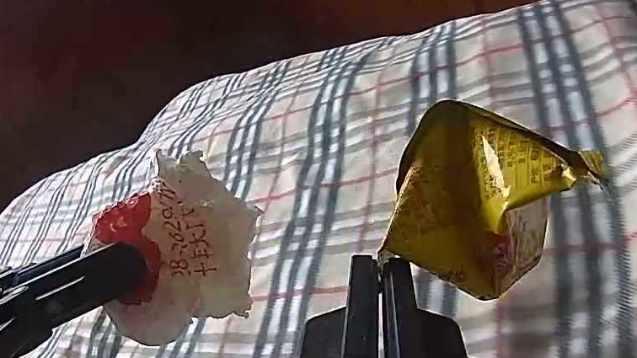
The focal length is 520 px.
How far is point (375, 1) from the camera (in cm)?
102.4
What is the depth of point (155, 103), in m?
1.39
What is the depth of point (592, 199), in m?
0.20
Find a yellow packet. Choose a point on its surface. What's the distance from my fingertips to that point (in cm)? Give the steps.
Where the fingertips would meet: pixel (375, 276), depth ≈ 12.9 cm
Yellow packet: pixel (470, 197), depth ≈ 13.6 cm
Ahead = object depth - fingertip depth = 13.6 - 12.9 = 0.7 cm
Right of the fingertips ≈ 2.5 cm
Down from the fingertips ≈ -1.9 cm
Straight-line distance = √(ahead² + right² + down²) = √(0.7² + 2.5² + (-1.9)²) = 3.2 cm
